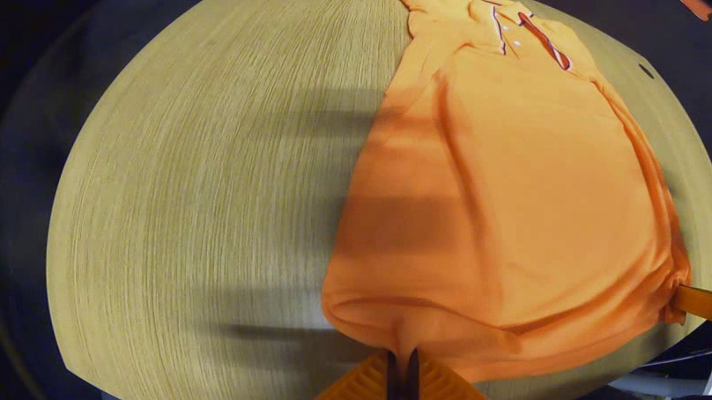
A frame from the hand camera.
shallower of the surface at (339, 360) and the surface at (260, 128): surface at (339, 360)
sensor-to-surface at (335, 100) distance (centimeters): 20.7
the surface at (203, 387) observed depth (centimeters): 12.8
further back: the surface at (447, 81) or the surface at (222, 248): surface at (447, 81)
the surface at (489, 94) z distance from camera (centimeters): 21.4
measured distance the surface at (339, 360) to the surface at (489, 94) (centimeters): 26.1
